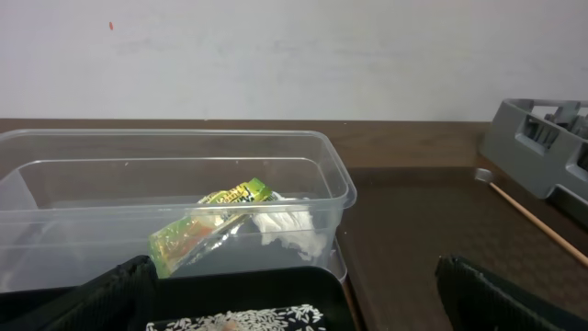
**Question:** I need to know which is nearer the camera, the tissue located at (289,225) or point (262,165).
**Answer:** tissue located at (289,225)

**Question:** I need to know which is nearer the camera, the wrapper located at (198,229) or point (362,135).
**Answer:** wrapper located at (198,229)

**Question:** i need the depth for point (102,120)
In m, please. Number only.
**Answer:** 0.563

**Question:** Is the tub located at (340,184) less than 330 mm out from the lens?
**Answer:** yes

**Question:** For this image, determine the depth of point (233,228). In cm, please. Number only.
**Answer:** 23.9

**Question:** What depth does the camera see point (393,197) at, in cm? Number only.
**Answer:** 40.9

